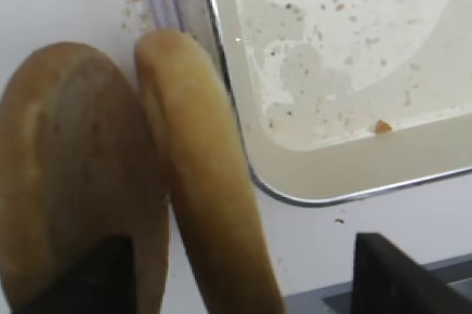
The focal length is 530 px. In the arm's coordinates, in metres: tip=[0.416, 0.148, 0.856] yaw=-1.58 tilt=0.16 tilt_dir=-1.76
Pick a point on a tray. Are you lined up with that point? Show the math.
Tray: pixel (413, 159)
Going straight down, the gripper lands at: (245, 272)
Gap right in the image ≈ 0.073 m
Gap up in the image ≈ -0.005 m (as if seen from straight overhead; perspective puts the point's pixel above the landing spot)
Image right, in the arm's axes = (cos(yaw), sin(yaw)) = (cos(-1.58), sin(-1.58)) = (-0.009, -1.000)
Image up, in the arm's axes = (-sin(yaw), cos(yaw)) = (1.000, -0.009)
Move = gap right · image right + gap up · image up = 0.073 · (-0.009, -1.000) + (-0.005) · (1.000, -0.009) = (-0.006, -0.073) m
Target = tip + move = (0.416, 0.148) + (-0.006, -0.073) = (0.410, 0.075) m
Length of the move = √((-0.006)² + (-0.073)²) = 0.073 m
Lined up (within 0.02 m)? 0.073 ≥ 0.02, so no
